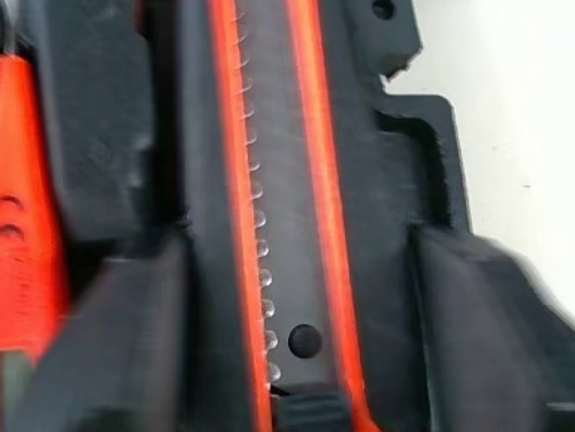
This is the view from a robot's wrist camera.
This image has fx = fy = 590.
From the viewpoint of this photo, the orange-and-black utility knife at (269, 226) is 10.0 cm away.
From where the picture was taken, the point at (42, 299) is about 8.8 cm away.
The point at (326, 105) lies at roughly 10.7 cm from the camera.
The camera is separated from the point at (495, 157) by 14.2 cm.
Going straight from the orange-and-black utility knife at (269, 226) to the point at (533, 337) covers 4.5 cm.
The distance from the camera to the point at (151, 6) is 11.1 cm.
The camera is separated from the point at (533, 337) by 7.1 cm.
